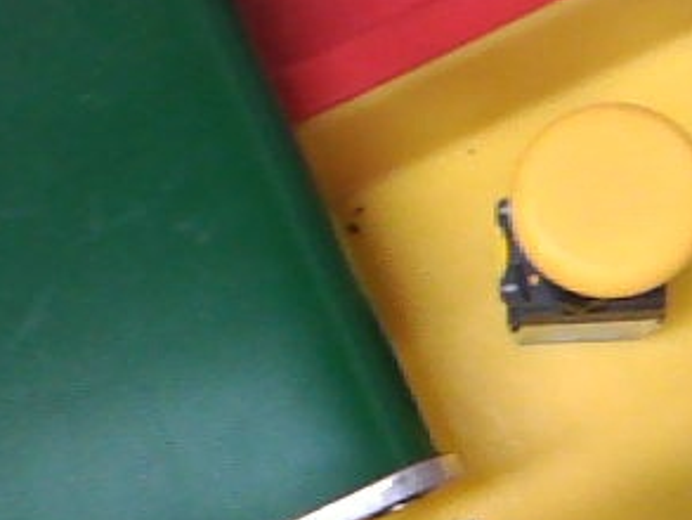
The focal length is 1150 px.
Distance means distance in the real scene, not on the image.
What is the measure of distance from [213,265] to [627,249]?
8.1 cm

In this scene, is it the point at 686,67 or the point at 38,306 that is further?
the point at 686,67

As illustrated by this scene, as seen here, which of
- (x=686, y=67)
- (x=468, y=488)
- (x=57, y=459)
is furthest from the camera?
(x=686, y=67)

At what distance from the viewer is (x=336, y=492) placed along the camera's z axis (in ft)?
0.713

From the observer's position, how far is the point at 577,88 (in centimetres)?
30.1

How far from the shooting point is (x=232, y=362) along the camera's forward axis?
0.746 ft

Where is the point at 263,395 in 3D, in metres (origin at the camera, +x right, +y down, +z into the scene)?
(-0.016, 0.026, 0.225)

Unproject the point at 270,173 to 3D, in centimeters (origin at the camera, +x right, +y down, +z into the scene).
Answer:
(-1.5, -1.7, 23.7)

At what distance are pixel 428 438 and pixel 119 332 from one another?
65 mm

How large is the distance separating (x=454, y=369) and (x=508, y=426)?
0.064 feet

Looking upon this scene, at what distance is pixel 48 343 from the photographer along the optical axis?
23.3 cm

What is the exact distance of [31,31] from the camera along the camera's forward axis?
0.823 feet

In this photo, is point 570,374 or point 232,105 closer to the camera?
point 232,105

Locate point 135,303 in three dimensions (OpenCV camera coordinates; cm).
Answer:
(-4.2, 0.9, 23.3)

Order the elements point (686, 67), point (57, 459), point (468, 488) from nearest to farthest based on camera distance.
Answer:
point (57, 459) → point (468, 488) → point (686, 67)

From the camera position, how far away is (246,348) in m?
0.228

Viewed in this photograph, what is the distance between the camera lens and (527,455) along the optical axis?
0.911 feet

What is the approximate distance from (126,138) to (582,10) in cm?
11.5

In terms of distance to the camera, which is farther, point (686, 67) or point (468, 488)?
point (686, 67)

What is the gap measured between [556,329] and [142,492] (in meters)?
0.103

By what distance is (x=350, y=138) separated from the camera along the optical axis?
283mm

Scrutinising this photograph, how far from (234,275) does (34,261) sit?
41 mm

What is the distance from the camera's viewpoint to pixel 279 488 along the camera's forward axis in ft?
0.719
